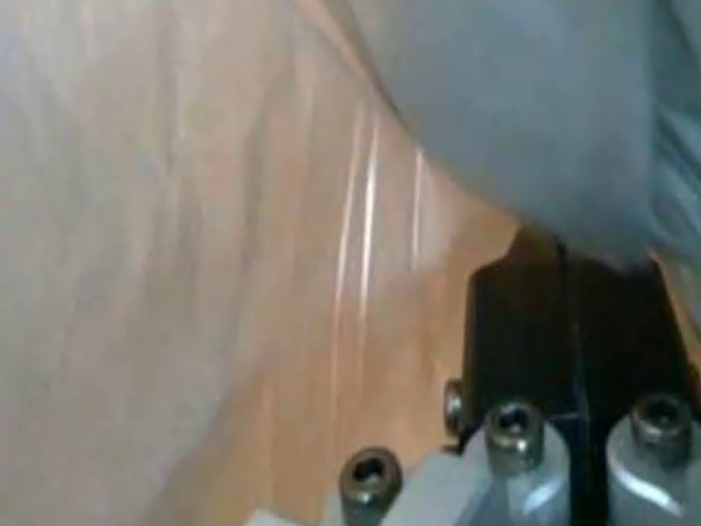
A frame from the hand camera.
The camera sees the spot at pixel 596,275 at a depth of 11.7 centimeters.
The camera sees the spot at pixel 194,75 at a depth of 16.3 centimeters.
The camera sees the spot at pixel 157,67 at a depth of 16.3 centimeters.
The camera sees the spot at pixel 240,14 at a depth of 16.0 centimeters.
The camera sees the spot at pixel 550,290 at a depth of 11.5 centimeters.
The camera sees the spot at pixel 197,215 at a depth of 16.5 centimeters.
